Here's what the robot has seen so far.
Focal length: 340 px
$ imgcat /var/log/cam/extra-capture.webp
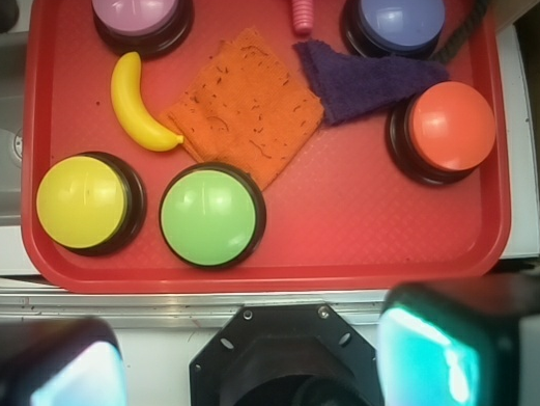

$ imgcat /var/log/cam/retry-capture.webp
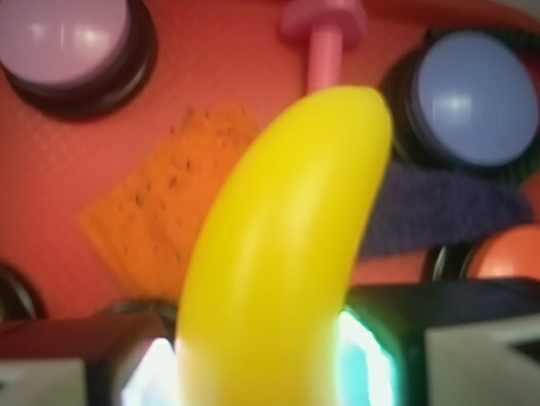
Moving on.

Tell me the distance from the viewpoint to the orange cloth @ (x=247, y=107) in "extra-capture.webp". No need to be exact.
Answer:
That's 0.28 metres.
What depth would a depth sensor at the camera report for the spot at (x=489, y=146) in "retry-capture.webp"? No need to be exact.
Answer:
I'd say 0.17 metres.
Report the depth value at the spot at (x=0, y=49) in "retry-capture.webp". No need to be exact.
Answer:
0.15 metres.
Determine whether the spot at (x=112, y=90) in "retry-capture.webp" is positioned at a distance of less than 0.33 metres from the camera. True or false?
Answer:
True.
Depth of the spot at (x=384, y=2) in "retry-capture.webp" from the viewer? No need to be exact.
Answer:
Roughly 0.20 metres.
